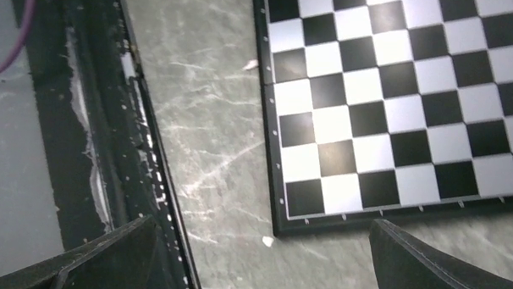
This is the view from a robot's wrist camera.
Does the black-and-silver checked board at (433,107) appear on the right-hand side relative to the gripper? Yes
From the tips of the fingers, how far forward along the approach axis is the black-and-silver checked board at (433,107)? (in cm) I'd say 17.2 centimeters.
